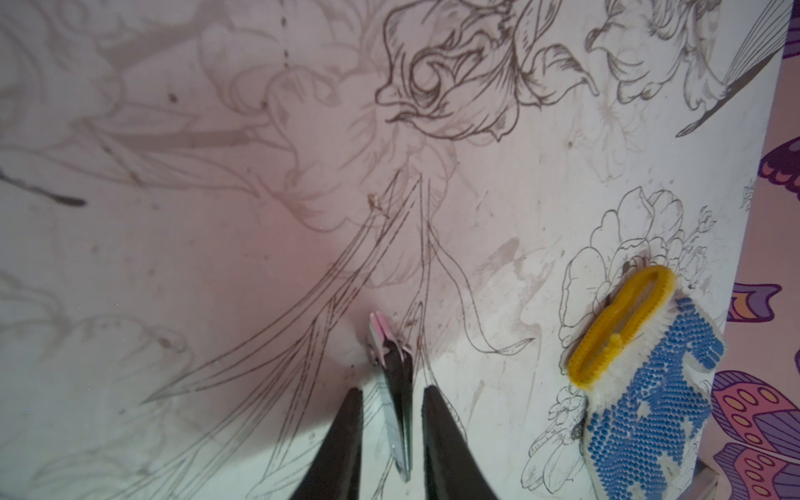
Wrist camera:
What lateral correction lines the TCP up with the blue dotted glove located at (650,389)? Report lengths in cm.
Something like 15.7 cm right.
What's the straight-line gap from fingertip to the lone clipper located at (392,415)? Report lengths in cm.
About 0.4 cm.
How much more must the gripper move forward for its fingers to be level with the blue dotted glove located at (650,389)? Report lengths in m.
0.056 m forward.
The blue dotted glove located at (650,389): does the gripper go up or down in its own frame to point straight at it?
The gripper should go down.
